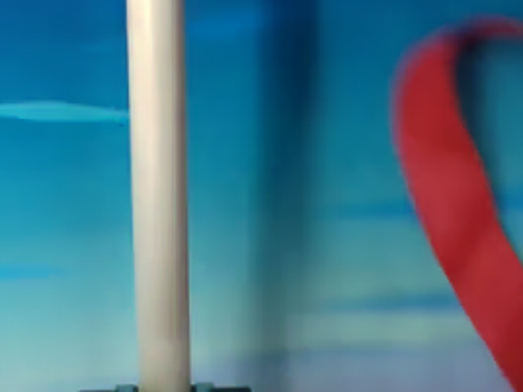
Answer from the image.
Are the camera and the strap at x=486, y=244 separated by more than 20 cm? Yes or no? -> yes
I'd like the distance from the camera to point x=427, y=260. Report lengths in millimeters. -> 315 mm
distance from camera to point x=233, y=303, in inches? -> 12.0 in
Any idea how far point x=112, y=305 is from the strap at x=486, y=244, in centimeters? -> 13.1 cm
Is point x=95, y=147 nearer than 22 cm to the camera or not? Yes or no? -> no
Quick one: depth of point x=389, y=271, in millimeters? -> 313 mm
